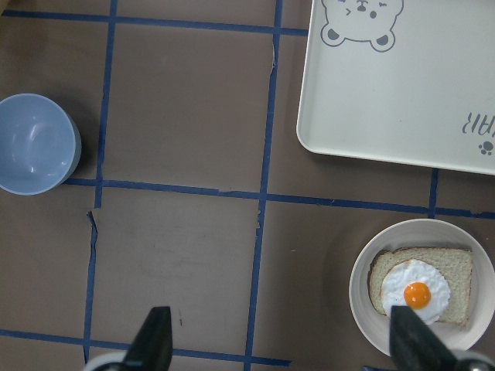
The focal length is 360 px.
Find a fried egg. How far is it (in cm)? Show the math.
Location: (413, 284)
Endpoints: (382, 284), (449, 297)
Apparent span = sqrt((449 - 382)^2 + (297 - 284)^2) = 68 px
Real span ≈ 9.0 cm
Depth = focal length * real span / apparent span = 360 * 9.0 / 68 = 47.6 cm
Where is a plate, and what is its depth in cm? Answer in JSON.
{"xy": [416, 232], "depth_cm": 49.9}
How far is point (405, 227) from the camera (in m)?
0.490
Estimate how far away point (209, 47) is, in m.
0.516
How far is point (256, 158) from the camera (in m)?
0.516
